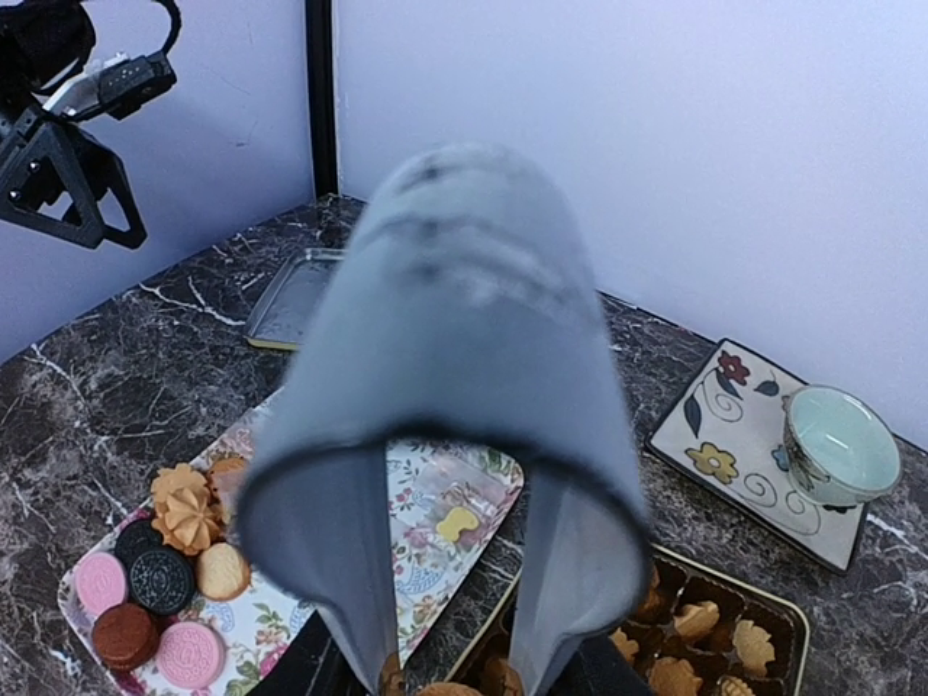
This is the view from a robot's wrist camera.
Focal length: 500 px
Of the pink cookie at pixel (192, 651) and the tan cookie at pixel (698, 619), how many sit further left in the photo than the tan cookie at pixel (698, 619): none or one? one
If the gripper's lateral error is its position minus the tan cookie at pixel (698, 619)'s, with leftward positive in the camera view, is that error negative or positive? positive
